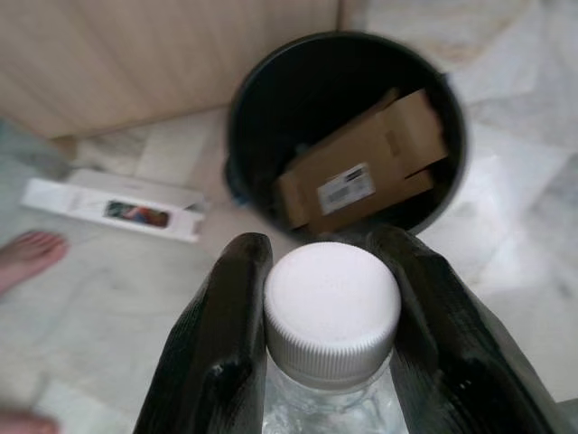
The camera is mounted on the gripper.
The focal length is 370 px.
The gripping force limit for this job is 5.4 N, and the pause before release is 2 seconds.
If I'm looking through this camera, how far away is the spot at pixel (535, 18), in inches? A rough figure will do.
33
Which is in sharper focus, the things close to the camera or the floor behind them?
The things close to the camera
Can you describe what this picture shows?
A black gripper holds a clear bottle with a white cap above a pale floor, where a black bin with a brown cardboard box in it stands near a white box and someone's bare foot.
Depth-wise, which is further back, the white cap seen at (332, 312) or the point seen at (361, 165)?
point seen at (361, 165)
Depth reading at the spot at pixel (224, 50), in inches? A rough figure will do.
23
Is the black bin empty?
No
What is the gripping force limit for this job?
The gripping force limit is 5.4 N.
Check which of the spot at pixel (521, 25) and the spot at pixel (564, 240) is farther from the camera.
spot at pixel (521, 25)
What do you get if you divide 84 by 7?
Dividing 84 by 7 gives 12.
